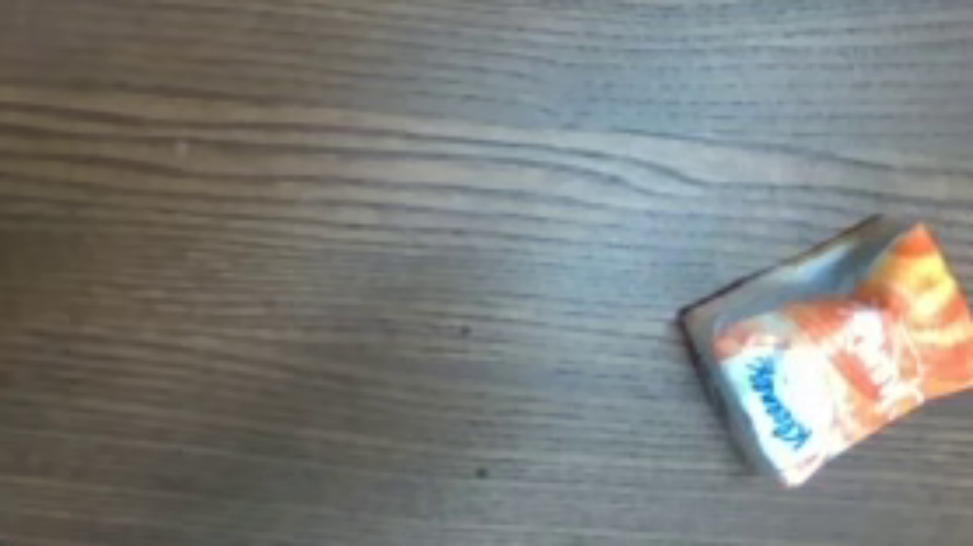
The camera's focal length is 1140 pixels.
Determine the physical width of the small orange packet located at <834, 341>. 7.6 centimeters, roughly.
